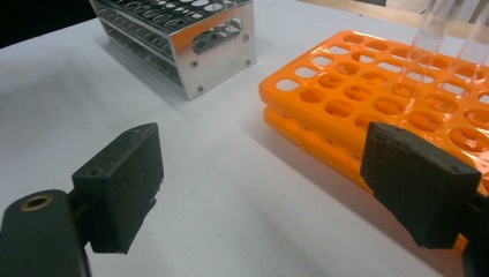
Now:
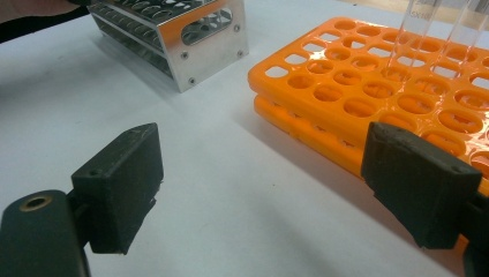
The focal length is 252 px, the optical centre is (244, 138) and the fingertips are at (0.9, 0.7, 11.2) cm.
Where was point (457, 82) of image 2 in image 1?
[465, 100]
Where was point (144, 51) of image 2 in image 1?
[151, 56]
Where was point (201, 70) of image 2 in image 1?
[209, 79]
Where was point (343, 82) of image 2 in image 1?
[353, 97]
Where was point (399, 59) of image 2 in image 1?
[408, 75]
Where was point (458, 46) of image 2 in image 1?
[467, 64]
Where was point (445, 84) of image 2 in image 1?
[454, 102]
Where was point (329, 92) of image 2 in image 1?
[340, 108]
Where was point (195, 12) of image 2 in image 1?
[206, 22]
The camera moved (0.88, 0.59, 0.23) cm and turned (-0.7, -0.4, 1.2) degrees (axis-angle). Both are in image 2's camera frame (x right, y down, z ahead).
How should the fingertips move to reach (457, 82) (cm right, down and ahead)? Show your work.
Match in image 1: (465, 100)
Lens distortion: small
With the camera's turn undone = (465, 100) rotated by (0.7, 0.4, -1.2) degrees = (468, 92)
Parallax in x = 468 − 457 = 11 px
Pixels from centre = 468 − 244 = 224 px
Depth = (focal length × move right − pixels from centre × move ahead) / parallax = (252 × 0.88 − 224 × 0.23) / 11 = (221.76 − 51.52) / 11 = 170.24 / 11 = 15.5 cm
Right of the camera ≈ 13.3 cm
Down from the camera ≈ -3.5 cm
Offset = (right, down, depth) − fingertips = (13.3, -3.5, 15.5) − (0.9, 0.7, 11.2) = (12.4, -4.2, 4.3) cm
If I closed now, would that point be between the fingertips? no
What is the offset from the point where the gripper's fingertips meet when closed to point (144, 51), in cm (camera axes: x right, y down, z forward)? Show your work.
Match in image 1: (151, 56)
Lens distortion: small
With the camera's turn undone = (151, 56) rotated by (0.7, 0.4, -1.2) degrees = (151, 55)
Parallax in x = 151 − 144 = 7 px, too small to triangulate
Estimated depth ≈ 29.7 cm
Right of the camera = (x − centre x) × depth / focal length = (144 − 244) × 29.7 / 252 = -11.8 cm
Down from the camera = (y − centre y) × depth / focal length = (51 − 138) × 29.7 / 252 = -10.3 cm
Offset = (right, down, depth) − fingertips = (-11.8, -10.3, 29.7) − (0.9, 0.7, 11.2) = (-12.7, -11.0, 18.5) cm
If I closed now, would that point be between the fingertips? no
